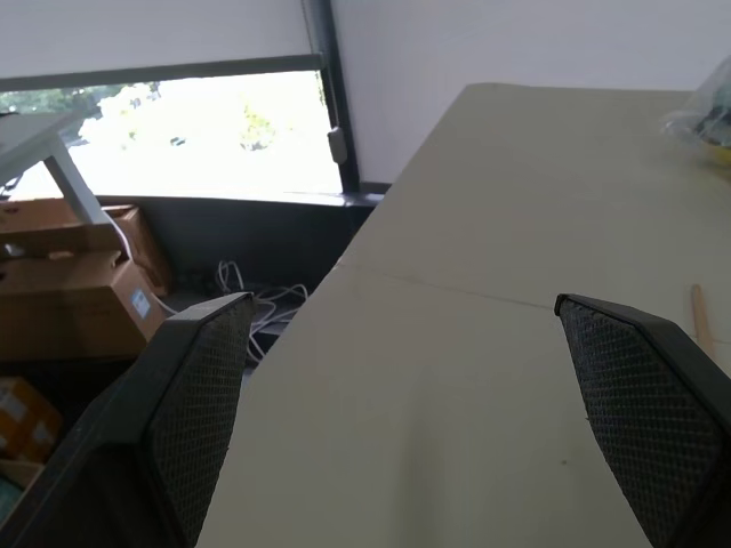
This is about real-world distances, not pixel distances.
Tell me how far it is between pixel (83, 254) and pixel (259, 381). 0.970m
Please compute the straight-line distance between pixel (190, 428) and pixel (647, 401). 0.071m
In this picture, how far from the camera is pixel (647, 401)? 0.071m
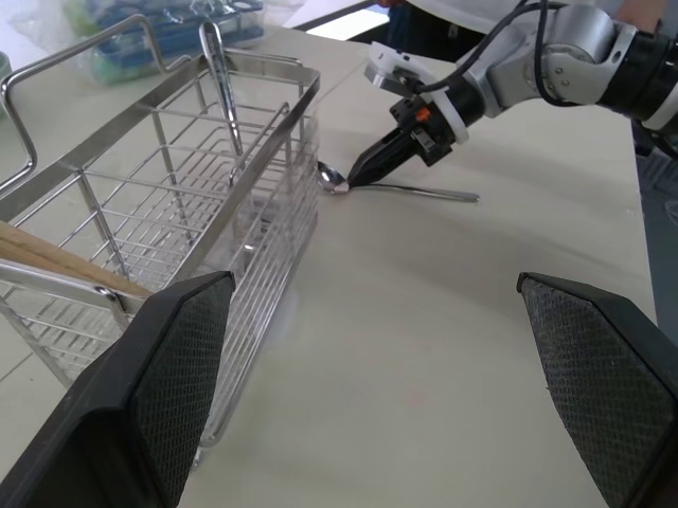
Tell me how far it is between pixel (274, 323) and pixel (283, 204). 0.087m
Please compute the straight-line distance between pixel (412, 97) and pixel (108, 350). 0.351m
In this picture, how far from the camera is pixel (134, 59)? 0.544m
